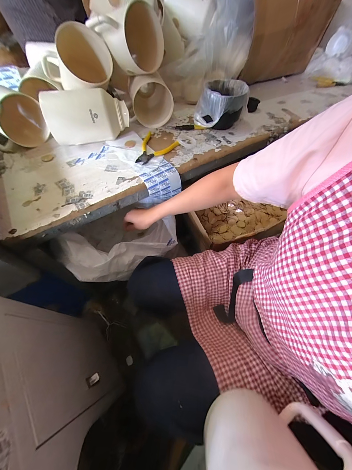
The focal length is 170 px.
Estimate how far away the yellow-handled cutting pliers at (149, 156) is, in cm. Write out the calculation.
Opposite edges: (146, 135), (178, 146)
Physical size across the view ≈ 10.8 cm
Apparent size = √((178 - 146)² + (146 - 135)²) = 34 px
Distance from the camera = focal length × physical size / apparent size = 170 × 10.8 / 34 = 54.0 cm
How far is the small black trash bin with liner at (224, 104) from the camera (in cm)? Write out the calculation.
Opposite edges: (196, 104), (246, 104)
Physical size across the view ≈ 17.8 cm
Apparent size = 246 - 196 = 50 px
Distance from the camera = focal length × physical size / apparent size = 170 × 17.8 / 50 = 60.5 cm
